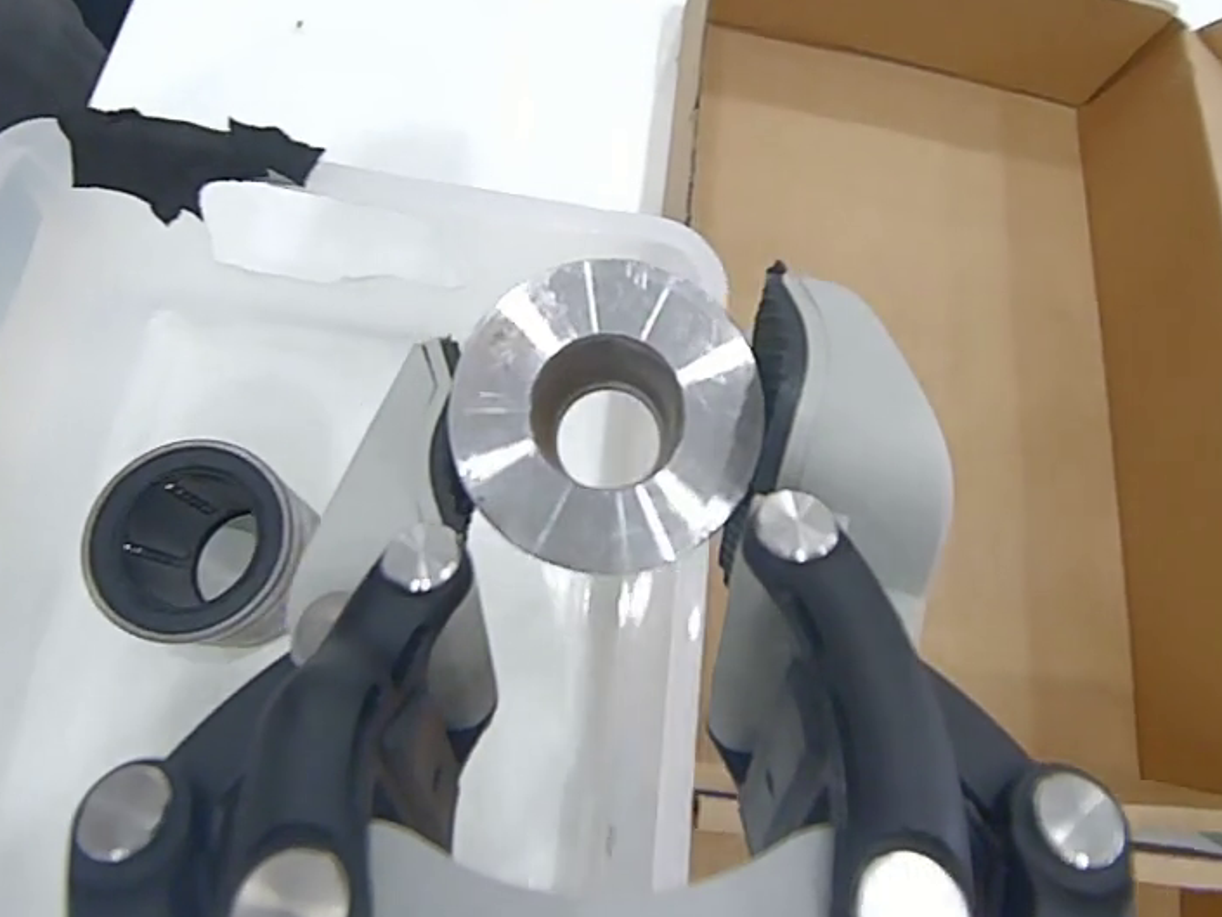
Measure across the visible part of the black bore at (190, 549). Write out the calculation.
Real span ≈ 5.0 cm
Edge pixels: (163, 641), (223, 444)
Span in pixels = √((223 − 163)² + (641 − 444)²) = 206 px
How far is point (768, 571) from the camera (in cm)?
8.6
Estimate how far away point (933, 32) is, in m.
0.371
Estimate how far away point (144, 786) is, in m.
0.069
